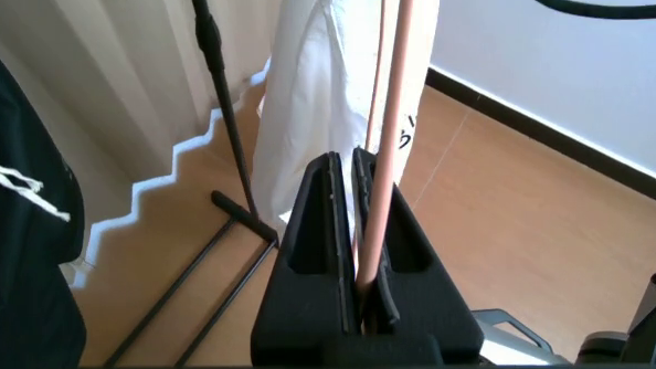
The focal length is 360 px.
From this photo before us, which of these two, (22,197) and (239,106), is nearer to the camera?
(22,197)

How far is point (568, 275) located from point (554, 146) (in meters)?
0.532

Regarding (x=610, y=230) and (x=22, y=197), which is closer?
(x=22, y=197)

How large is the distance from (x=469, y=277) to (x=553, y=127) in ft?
2.336

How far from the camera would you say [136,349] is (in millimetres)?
1052

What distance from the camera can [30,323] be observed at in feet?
1.256

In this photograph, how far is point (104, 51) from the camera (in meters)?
0.833

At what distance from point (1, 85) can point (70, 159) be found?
60.8 centimetres

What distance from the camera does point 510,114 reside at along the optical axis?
1.498 metres

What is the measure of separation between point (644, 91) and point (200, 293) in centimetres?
155.9

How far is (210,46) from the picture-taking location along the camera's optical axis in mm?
538

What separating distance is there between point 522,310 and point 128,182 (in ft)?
4.513

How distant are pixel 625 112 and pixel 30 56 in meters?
1.728

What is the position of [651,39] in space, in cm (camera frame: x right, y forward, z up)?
(94.0, 106.8, 42.3)

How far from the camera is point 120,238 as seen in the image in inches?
47.32

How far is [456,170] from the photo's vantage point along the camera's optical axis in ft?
4.696

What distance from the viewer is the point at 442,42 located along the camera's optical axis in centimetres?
144.0

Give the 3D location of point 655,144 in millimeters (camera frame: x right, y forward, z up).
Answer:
(1144, 1285, 141)

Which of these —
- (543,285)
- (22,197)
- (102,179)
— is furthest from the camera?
(543,285)

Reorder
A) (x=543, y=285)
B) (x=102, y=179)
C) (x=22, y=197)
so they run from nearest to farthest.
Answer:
1. (x=22, y=197)
2. (x=102, y=179)
3. (x=543, y=285)

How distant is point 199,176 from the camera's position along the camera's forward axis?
133.4 centimetres

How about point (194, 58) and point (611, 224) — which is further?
point (611, 224)

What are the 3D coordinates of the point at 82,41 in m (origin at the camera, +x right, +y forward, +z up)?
(-0.526, 0.752, 0.307)
